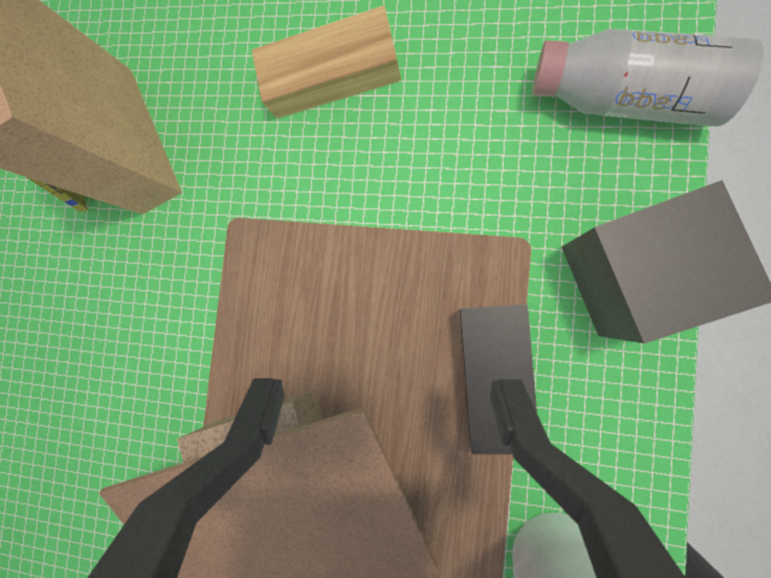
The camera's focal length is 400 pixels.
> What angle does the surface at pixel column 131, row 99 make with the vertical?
0°
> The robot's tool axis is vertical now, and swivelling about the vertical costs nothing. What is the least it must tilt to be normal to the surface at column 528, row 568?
83°
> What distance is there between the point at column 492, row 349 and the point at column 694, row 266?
10.8 centimetres
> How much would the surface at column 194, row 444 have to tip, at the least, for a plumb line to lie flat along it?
90°
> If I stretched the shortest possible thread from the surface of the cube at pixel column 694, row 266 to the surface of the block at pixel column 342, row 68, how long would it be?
16.1 centimetres
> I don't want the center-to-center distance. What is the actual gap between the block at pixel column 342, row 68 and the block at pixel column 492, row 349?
16.8 centimetres
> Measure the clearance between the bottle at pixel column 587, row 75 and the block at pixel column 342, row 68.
9.0 centimetres
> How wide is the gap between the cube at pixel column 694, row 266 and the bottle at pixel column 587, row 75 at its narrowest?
4.9 centimetres
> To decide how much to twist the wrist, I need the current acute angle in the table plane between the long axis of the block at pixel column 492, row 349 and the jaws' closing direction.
86°
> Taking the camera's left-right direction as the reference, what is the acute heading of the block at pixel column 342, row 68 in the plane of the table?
12°
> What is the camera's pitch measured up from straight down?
10°
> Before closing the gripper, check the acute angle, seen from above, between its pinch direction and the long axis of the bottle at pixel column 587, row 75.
11°
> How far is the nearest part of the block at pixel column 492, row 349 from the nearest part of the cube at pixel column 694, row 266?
3.8 centimetres
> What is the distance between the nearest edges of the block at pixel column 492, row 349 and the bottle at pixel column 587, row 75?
12.5 centimetres
